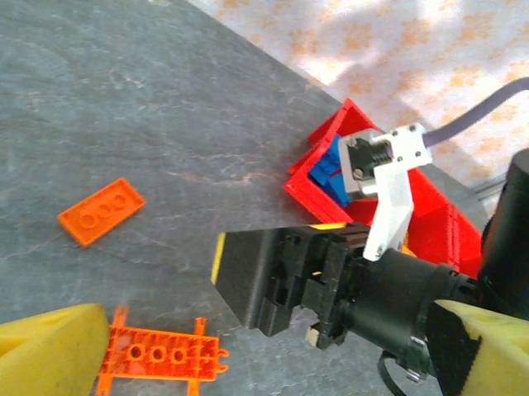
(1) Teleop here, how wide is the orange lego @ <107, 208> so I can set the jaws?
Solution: 3 cm.
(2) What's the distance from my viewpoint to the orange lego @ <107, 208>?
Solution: 28 cm.
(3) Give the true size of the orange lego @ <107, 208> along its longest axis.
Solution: 7 cm.
